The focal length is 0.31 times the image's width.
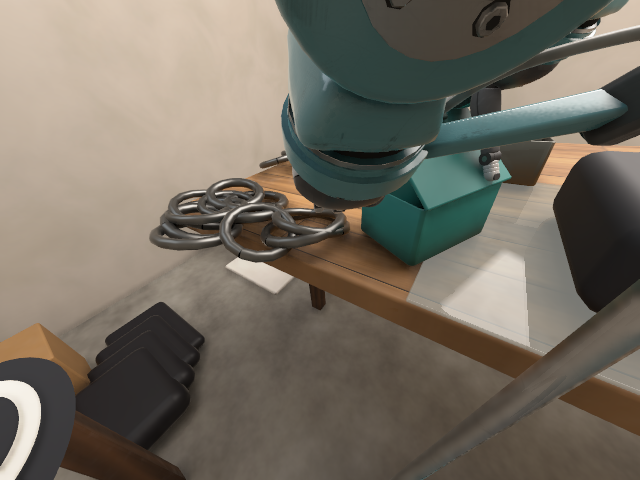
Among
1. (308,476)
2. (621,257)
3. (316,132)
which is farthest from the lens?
(308,476)

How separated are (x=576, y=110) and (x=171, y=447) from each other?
4.094 feet

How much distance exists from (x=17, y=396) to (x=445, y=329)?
0.436m

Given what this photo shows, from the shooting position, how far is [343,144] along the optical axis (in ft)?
0.226

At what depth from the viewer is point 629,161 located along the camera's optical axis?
285mm

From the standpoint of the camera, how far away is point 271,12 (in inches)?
68.38

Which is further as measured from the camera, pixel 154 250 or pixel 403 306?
pixel 154 250

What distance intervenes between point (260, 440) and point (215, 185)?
89.7 cm

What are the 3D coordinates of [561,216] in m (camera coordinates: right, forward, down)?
(0.357, 0.333, -0.035)

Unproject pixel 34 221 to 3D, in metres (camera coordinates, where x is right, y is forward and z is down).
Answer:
(-1.339, 1.054, -0.087)

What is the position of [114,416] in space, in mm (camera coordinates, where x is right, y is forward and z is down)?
(-731, 800, 628)

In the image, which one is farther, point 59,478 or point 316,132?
point 59,478

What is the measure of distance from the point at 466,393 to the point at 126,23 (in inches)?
90.40

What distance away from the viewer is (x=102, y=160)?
3.893 feet

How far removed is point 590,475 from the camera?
0.684 meters

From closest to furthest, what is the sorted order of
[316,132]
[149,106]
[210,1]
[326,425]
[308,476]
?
[316,132], [308,476], [326,425], [149,106], [210,1]

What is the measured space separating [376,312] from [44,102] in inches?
63.55

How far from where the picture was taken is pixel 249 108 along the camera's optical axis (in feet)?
5.921

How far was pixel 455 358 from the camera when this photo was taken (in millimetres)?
991

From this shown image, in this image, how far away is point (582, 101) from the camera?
76 mm

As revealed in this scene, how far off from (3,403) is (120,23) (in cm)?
166.4

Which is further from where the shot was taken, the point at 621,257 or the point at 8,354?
the point at 8,354

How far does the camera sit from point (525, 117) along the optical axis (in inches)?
3.17
